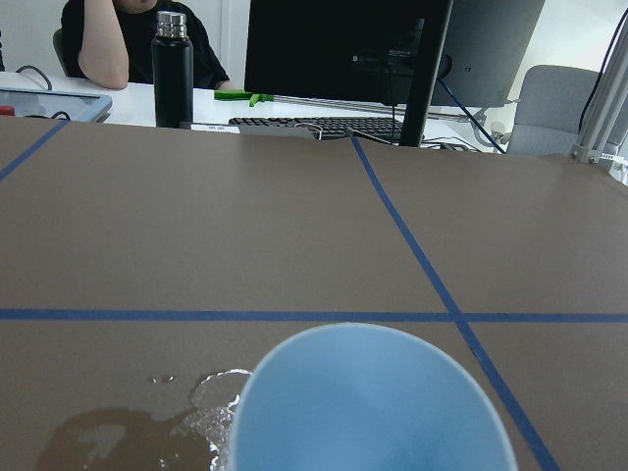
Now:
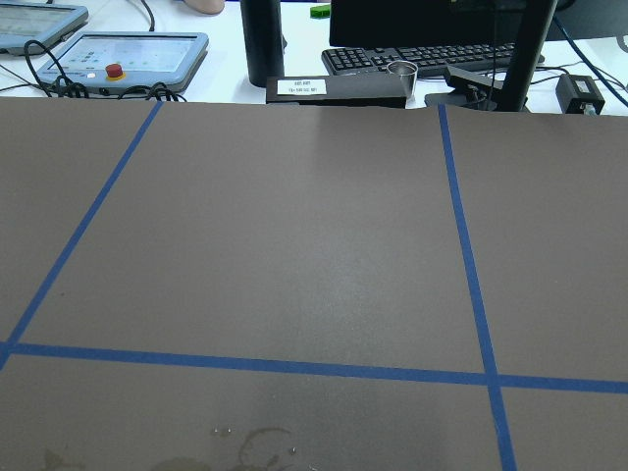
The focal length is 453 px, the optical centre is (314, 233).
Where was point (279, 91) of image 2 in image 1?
[193, 131]
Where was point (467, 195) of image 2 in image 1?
[392, 193]
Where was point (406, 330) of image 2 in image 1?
[362, 283]
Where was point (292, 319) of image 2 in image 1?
[237, 277]
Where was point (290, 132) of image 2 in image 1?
[213, 147]
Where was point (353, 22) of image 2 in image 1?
[268, 69]
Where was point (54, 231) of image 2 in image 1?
out of view
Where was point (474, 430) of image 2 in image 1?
[453, 357]
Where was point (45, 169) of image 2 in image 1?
out of view
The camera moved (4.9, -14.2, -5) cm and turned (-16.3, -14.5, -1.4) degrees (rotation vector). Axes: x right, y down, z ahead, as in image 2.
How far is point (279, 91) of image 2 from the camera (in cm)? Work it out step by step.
In image 1: (193, 131)
Lens distortion: small
Corrected for the turn = (193, 131) rotated by (16.3, 14.5, 1.4) degrees = (309, -14)
Parallax in y = -14 - 91 = -105 px
Pixels from centre = -14 - 233 = -247 px
Depth = (focal length · move down - pixels from centre · move ahead) / parallax = (453 · (-14.2) - (-247) · (-5)) / (-105) = (-6432.6 - 1235) / (-105) = -7667.6 / (-105) = 73.0 cm
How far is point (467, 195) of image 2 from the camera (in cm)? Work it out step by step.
In image 1: (392, 193)
Lens distortion: small
Corrected for the turn = (392, 193) rotated by (16.3, 14.5, 1.4) degrees = (533, 49)
Parallax in y = 49 - 195 = -146 px
Pixels from centre = 49 - 233 = -184 px
Depth = (focal length · move down - pixels from centre · move ahead) / parallax = (453 · (-14.2) - (-184) · (-5)) / (-146) = (-6432.6 - 920) / (-146) = -7352.6 / (-146) = 50.4 cm
